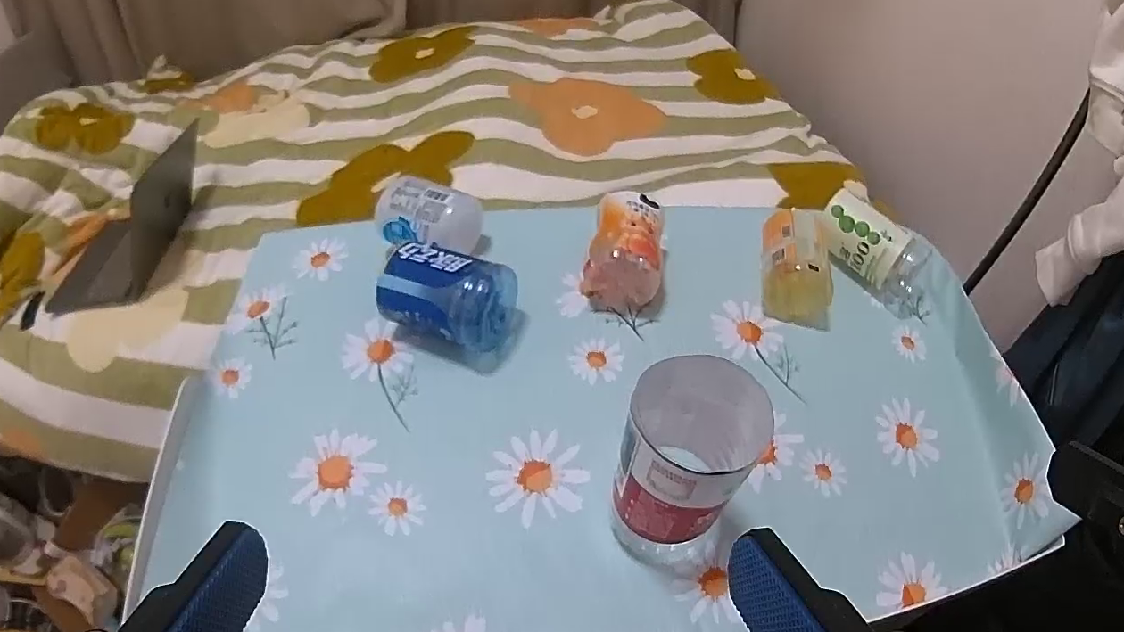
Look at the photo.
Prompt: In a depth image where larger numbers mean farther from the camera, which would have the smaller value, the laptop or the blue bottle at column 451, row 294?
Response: The blue bottle

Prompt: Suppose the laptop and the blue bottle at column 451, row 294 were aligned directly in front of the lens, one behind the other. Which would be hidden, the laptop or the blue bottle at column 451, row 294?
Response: The laptop

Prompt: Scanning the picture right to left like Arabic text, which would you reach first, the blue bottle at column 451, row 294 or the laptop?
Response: The blue bottle

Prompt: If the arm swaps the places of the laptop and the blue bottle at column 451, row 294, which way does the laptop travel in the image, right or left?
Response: Right

